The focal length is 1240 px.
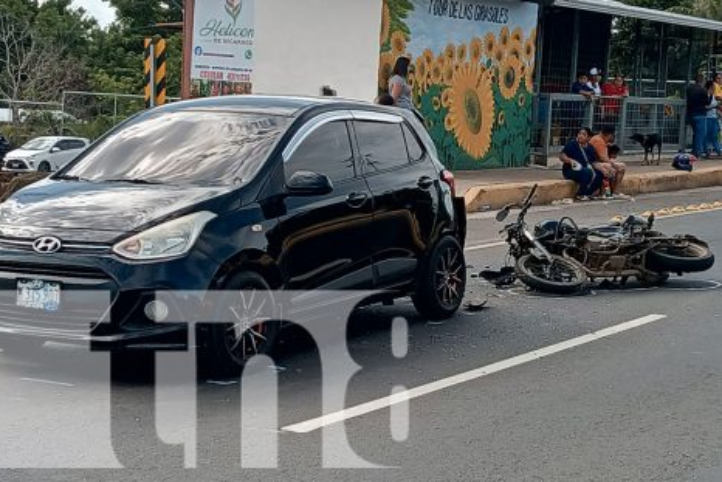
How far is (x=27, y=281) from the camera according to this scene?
24.1 feet

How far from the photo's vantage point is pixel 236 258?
297 inches

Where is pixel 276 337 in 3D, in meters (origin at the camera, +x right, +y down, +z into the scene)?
(-0.54, 0.61, 7.96)

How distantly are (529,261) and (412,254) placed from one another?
200 centimetres

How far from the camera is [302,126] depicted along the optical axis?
852cm

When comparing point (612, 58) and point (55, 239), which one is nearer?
point (55, 239)

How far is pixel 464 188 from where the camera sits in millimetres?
19276

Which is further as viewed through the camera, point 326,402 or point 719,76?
point 719,76

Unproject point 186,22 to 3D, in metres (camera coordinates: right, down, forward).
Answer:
(-3.25, -4.07, 23.36)

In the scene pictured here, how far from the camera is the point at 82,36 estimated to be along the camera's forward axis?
2415 inches

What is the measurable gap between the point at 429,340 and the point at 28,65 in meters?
44.6

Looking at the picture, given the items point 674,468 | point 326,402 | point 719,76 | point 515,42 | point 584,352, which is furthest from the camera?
point 719,76

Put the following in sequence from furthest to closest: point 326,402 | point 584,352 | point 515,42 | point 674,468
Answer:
point 515,42 → point 584,352 → point 326,402 → point 674,468

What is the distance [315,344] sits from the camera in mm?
8761

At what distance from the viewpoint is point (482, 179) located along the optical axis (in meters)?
21.1

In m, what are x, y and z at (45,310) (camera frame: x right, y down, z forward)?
(-1.83, 0.41, 7.29)

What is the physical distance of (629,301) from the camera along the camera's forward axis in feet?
35.5

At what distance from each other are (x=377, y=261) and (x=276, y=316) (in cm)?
129

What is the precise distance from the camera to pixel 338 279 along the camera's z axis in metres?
8.49

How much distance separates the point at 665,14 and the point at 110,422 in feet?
75.5

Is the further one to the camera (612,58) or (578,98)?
(612,58)

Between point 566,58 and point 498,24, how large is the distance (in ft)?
18.3

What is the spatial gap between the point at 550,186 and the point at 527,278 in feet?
29.8
